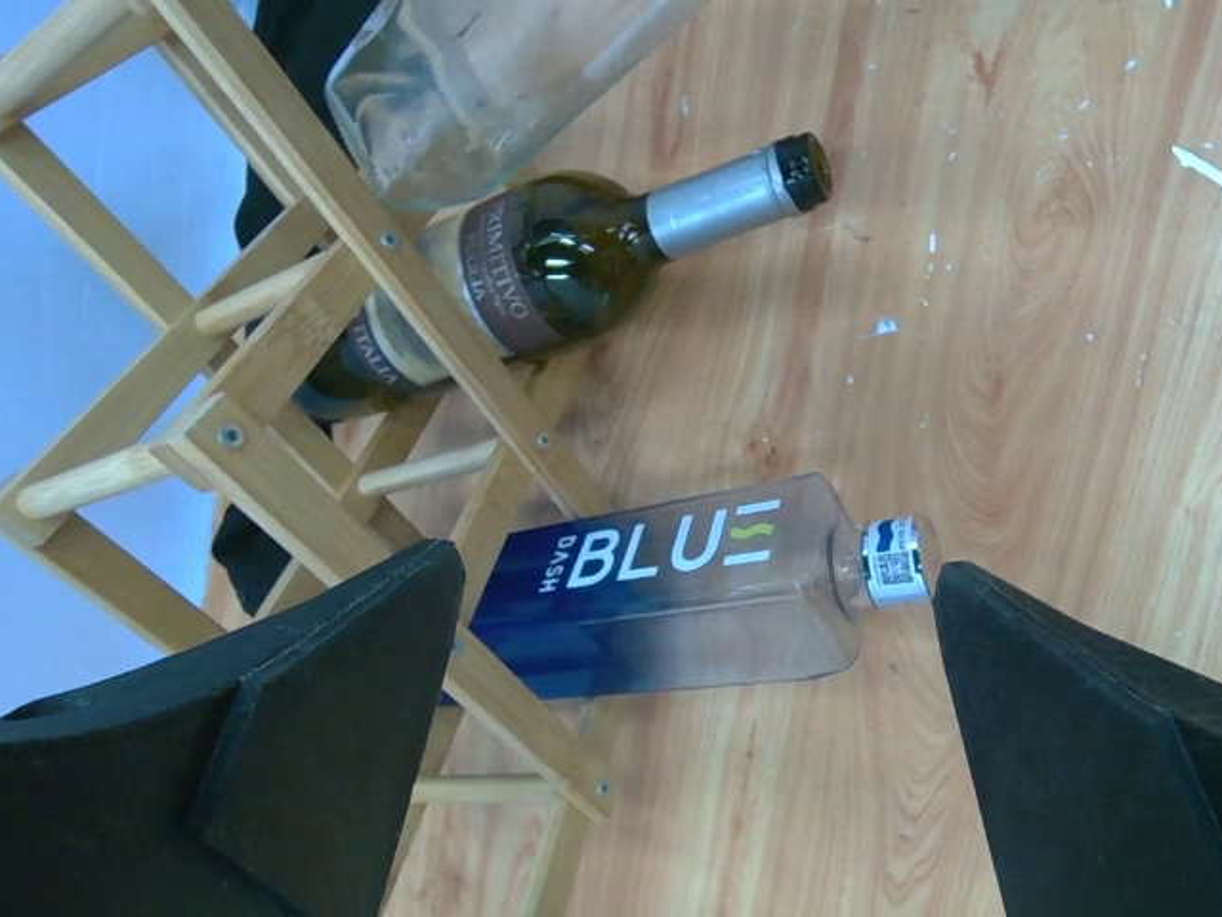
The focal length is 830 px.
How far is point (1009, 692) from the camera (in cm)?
11.3
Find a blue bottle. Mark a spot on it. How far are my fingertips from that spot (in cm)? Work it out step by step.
Where the fingertips would meet: pixel (696, 569), depth ≈ 14.9 cm
Blue bottle: pixel (711, 591), depth ≈ 30.1 cm
Ahead = object depth − fingertip depth = 30.1 − 14.9 = 15.2 cm
Right of the fingertips ≈ 0.5 cm
Down from the fingertips ≈ 2.7 cm
Straight-line distance = √(ahead² + right² + down²) = √(15.2² + 0.5² + 2.7²) = 15.4 cm
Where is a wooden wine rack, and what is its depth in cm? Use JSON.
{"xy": [243, 447], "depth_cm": 23.8}
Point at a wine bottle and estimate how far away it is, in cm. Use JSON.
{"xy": [547, 258], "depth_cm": 33.2}
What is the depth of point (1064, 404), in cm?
34.2
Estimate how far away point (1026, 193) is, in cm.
34.7
